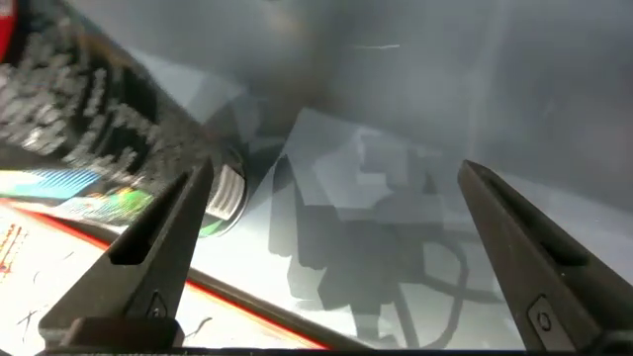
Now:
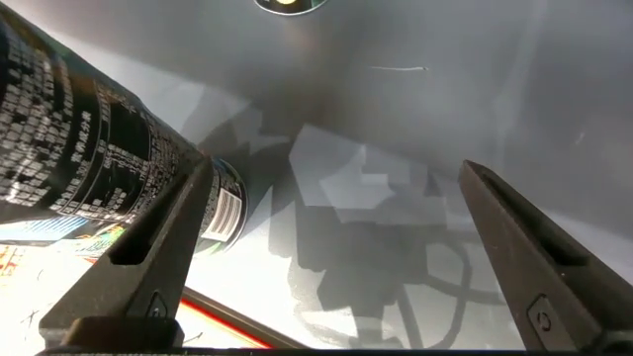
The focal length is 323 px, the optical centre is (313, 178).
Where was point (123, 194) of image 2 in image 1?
[133, 153]
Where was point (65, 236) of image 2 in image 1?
[77, 194]
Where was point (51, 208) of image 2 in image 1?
[65, 159]
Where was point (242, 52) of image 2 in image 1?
[241, 40]
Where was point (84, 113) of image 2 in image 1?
[99, 70]
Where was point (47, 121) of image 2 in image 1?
[65, 72]
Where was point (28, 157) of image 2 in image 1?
[47, 104]
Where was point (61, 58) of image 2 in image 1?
[79, 18]
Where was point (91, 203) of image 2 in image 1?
[103, 157]
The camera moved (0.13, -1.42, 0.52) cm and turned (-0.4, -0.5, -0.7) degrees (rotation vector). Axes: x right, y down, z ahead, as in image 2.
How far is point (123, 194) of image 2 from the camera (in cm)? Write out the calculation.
Match in image 1: (133, 153)
Lens distortion: small
With the camera's turn undone = (133, 153) rotated by (0.4, 0.5, 0.7) degrees = (137, 149)
Disparity in y = 149 - 194 = -45 px
Pixels from centre = 149 - 178 = -29 px
Depth = (focal length · move down - pixels from centre · move ahead) / disparity = (323 · (-1.42) - (-29) · 0.52) / (-45) = (-458.66 - (-15.08)) / (-45) = -443.58 / (-45) = 9.9 cm
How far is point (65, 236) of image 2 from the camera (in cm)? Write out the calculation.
Match in image 1: (77, 194)
Lens distortion: small
With the camera's turn undone = (77, 194) rotated by (0.4, 0.5, 0.7) degrees = (81, 189)
Disparity in y = 189 - 236 = -47 px
Pixels from centre = 189 - 178 = 11 px
Depth = (focal length · move down - pixels from centre · move ahead) / disparity = (323 · (-1.42) - 11 · 0.52) / (-47) = (-458.66 - 5.72) / (-47) = -464.38 / (-47) = 9.9 cm
